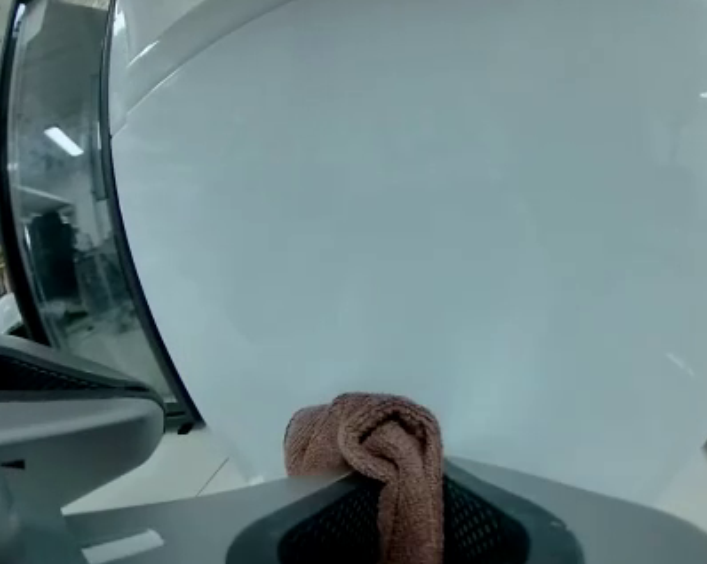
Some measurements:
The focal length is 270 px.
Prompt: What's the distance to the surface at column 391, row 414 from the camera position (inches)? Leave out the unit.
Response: 3.2

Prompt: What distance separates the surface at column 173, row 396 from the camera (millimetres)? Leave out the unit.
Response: 453

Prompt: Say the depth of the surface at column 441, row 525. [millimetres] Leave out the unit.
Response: 64

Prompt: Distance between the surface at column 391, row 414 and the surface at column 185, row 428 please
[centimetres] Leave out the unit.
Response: 56.8

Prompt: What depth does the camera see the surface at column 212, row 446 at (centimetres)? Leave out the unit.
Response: 41.2

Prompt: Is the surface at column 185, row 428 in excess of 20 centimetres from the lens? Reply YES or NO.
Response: YES

